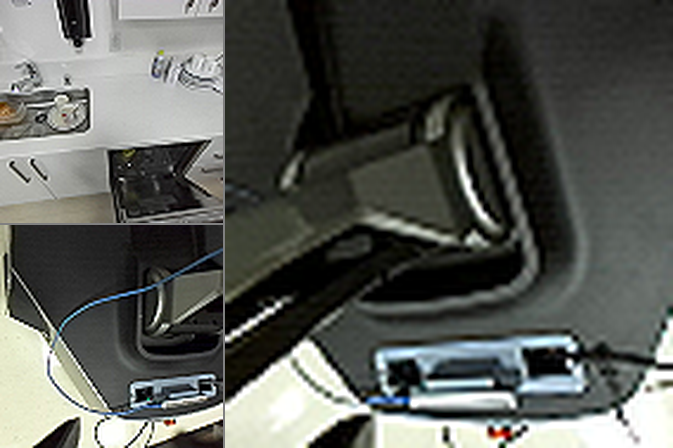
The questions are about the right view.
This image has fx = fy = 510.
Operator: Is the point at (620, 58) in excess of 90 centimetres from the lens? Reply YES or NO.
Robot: NO
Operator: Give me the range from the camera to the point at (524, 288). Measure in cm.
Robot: 40.6
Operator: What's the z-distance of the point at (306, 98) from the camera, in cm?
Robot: 51.3
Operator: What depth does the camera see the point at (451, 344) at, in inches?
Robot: 19.2
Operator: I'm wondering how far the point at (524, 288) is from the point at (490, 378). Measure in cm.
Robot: 10.0
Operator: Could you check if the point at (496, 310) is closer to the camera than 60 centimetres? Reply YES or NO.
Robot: YES
